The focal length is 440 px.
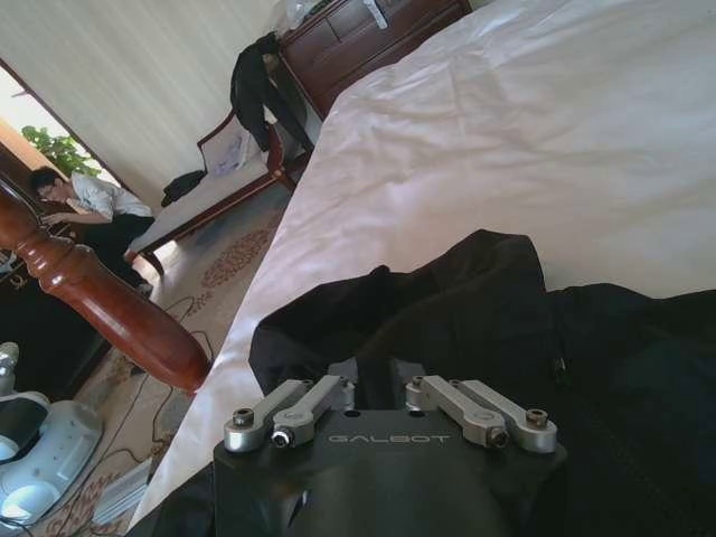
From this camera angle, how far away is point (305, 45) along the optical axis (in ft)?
9.23

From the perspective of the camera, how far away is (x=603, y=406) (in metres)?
0.27

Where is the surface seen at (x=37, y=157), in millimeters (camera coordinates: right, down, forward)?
(-3068, -1110, 4219)

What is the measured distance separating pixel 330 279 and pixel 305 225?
21.7 cm

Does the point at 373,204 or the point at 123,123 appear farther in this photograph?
the point at 123,123

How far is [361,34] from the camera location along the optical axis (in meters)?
2.72

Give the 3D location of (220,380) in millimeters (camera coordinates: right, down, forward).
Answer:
(-168, 139, 555)

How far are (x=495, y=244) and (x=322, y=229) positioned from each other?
398mm

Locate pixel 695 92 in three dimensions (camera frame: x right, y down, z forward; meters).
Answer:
(0.355, -0.186, 0.451)

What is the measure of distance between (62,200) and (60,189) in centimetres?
9.4

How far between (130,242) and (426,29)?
2.77 m

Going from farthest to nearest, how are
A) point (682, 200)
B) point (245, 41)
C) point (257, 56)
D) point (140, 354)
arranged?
point (245, 41), point (257, 56), point (140, 354), point (682, 200)

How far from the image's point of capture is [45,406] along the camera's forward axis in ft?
6.34

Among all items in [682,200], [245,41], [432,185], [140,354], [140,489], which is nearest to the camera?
[682,200]

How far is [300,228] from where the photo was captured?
0.80 meters

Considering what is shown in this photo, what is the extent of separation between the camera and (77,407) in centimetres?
212.4

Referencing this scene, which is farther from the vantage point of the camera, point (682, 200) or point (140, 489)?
point (140, 489)

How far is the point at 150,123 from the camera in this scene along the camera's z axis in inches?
149.19

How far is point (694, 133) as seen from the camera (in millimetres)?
418

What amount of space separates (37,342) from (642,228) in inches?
136.75

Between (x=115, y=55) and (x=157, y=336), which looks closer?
(x=157, y=336)

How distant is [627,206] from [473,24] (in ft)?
3.51

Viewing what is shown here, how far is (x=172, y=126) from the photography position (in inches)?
149.07
